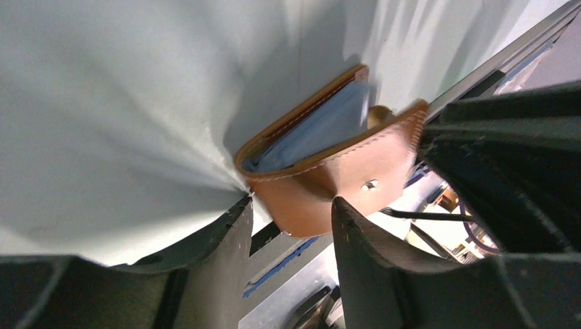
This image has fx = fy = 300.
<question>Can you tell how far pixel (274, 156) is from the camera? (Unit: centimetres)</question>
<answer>11.8</answer>
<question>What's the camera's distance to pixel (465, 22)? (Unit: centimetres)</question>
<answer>18.1</answer>
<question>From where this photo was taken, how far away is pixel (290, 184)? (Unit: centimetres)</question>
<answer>12.4</answer>
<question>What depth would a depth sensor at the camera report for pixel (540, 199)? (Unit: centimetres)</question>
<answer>10.7</answer>
